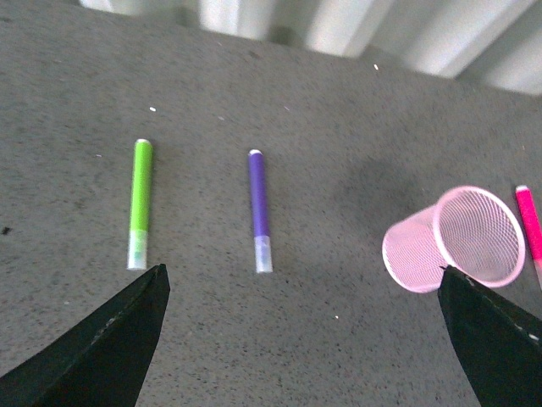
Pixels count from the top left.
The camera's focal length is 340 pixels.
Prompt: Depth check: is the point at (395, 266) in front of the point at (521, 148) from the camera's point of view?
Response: Yes

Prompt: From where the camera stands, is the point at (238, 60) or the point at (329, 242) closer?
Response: The point at (329, 242), it seems.

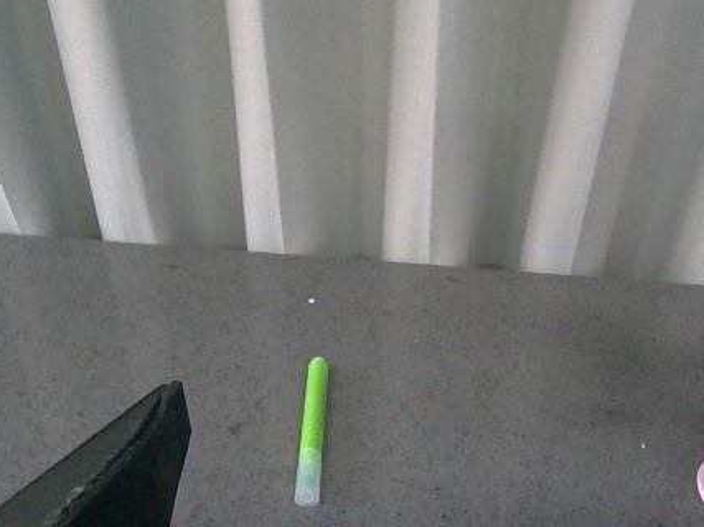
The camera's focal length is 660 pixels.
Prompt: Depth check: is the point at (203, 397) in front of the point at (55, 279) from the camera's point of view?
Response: Yes

